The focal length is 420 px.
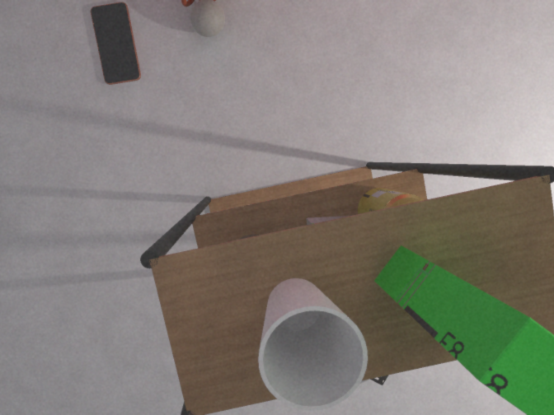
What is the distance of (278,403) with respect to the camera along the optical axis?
3.226 feet

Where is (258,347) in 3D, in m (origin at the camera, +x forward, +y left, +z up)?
(0.385, 0.017, -0.127)

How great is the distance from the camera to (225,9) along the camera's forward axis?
877 mm

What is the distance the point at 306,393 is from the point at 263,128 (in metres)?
0.68

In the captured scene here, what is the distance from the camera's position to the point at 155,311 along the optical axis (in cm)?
93.9

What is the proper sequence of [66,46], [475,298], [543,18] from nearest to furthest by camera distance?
1. [475,298]
2. [66,46]
3. [543,18]

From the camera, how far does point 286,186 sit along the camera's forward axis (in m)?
0.92

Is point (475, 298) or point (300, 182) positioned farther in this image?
point (300, 182)

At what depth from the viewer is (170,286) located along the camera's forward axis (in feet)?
1.22

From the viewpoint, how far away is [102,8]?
85.2 centimetres

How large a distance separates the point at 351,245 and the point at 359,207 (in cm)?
26.9

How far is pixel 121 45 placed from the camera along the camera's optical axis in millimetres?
863

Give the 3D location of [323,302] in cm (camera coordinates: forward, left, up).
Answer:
(29.2, -3.2, -6.5)

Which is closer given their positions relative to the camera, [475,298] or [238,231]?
[475,298]

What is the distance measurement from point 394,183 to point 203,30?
0.48 metres

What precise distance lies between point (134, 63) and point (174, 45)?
9.0 cm

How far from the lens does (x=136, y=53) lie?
34.18 inches
